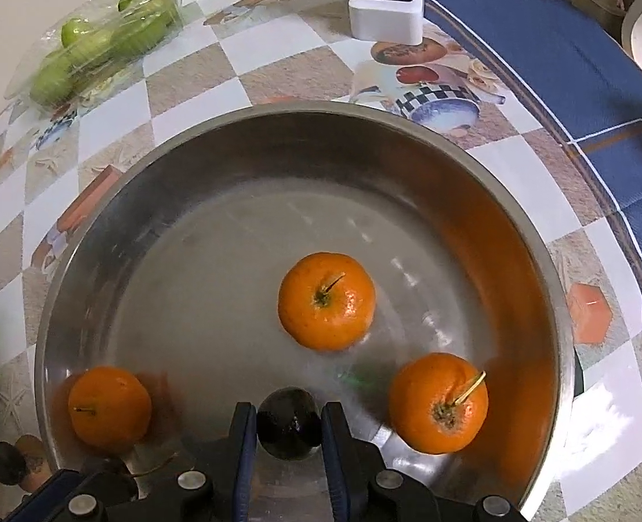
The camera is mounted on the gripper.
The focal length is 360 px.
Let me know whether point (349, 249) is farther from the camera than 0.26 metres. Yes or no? no
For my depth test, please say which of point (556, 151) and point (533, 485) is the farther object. point (556, 151)
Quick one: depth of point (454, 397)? ~0.105 metres
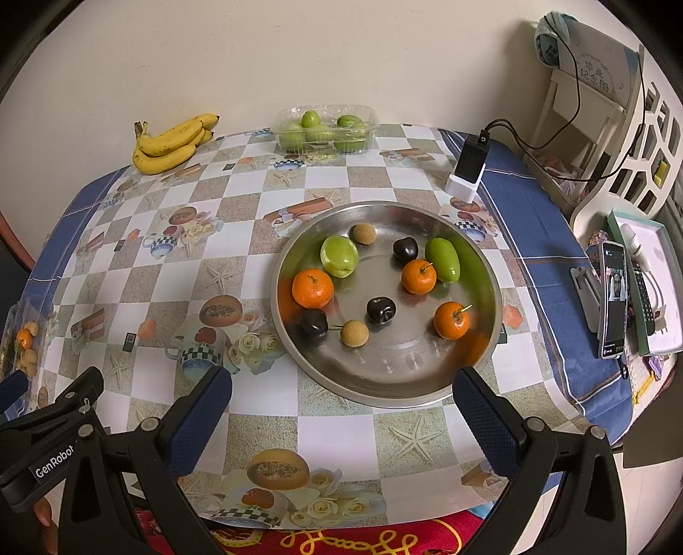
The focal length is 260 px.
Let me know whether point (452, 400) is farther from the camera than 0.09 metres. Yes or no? yes
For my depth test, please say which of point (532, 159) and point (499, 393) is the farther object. point (532, 159)
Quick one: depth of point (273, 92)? ~0.429 metres
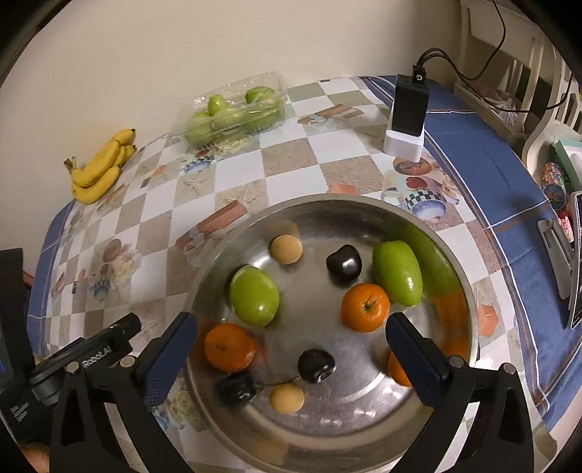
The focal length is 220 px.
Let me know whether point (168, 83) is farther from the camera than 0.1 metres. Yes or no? yes
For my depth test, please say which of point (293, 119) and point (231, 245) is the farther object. point (293, 119)
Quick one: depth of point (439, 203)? ~0.199 metres
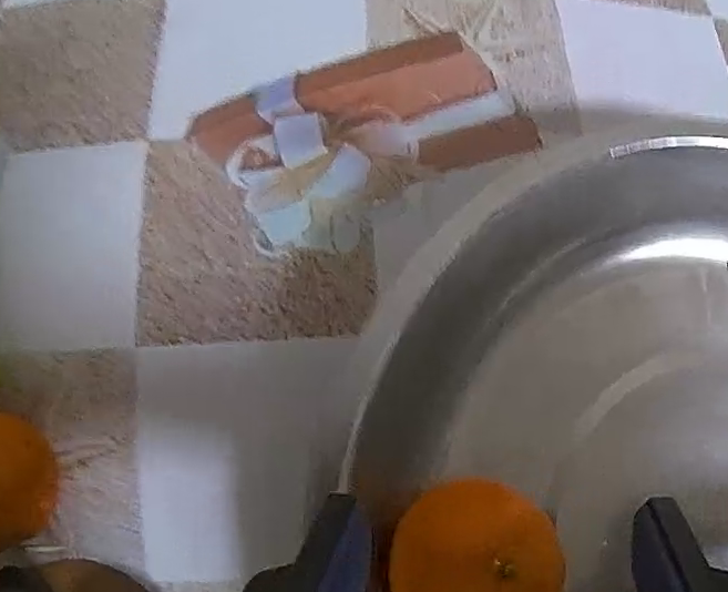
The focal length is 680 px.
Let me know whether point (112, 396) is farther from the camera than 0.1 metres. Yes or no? yes
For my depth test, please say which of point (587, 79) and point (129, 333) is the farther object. point (587, 79)
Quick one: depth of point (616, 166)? ~0.169 metres
